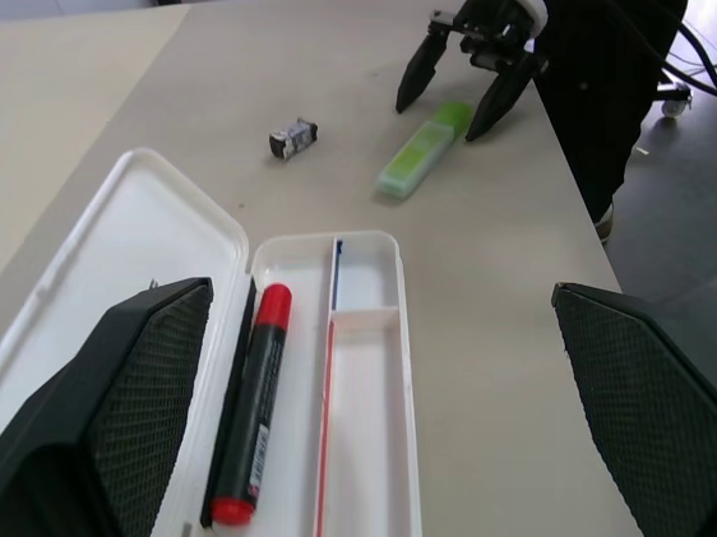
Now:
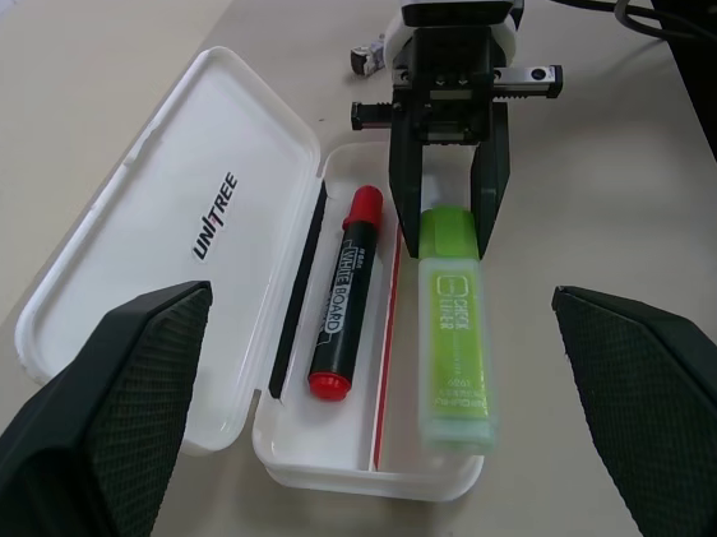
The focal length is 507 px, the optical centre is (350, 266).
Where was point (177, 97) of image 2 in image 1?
[96, 207]
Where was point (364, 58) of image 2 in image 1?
[283, 142]
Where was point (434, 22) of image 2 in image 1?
moved
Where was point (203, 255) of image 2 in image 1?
hidden
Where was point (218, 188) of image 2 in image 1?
hidden
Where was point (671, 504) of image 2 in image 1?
on the gripper
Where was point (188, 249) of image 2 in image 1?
hidden
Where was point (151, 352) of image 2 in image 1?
on the gripper
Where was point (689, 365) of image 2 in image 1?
on the gripper
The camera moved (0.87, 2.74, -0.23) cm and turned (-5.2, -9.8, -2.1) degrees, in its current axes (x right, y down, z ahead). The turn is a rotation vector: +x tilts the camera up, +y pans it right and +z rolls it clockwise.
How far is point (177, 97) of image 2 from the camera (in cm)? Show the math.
In image 1: (96, 207)
Lens distortion: small
Corrected for the turn = (96, 207) rotated by (5.2, 9.8, 2.1) degrees = (197, 158)
Parallax in y = 158 - 97 = 61 px
Pixels from centre = 158 - 266 = -108 px
Depth = (focal length * move down - pixels from centre * move ahead) / parallax = (507 * 2.74 - (-108) * (-0.23)) / 61 = (1389.18 - 24.84) / 61 = 1364.34 / 61 = 22.4 cm
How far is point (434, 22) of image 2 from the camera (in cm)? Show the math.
In image 1: it moved, so can't triangulate
Depth ~ 19.8 cm
